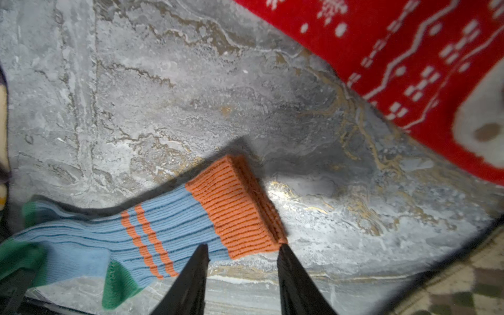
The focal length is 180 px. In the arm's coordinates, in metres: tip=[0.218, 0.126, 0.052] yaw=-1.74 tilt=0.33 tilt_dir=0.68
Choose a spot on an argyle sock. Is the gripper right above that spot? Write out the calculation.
Argyle sock: pixel (135, 246)
Spot straight below the gripper: (258, 220)
Gap right in the image ≈ -0.126 m
Gap up in the image ≈ -0.056 m
Image right, in the arm's axes = (cos(yaw), sin(yaw)) = (cos(-1.74), sin(-1.74)) = (-0.168, -0.986)
Image up, in the arm's axes = (-sin(yaw), cos(yaw)) = (0.986, -0.168)
Move = gap right × image right + gap up × image up = -0.126 × (-0.168, -0.986) + (-0.056) × (0.986, -0.168) = (-0.034, 0.134) m
Target = tip + move = (0.218, 0.126) + (-0.034, 0.134) = (0.184, 0.260) m
Length of the move = √((-0.034)² + 0.134²) = 0.138 m
Lined up (within 0.02 m)? 0.138 ≥ 0.02, so no
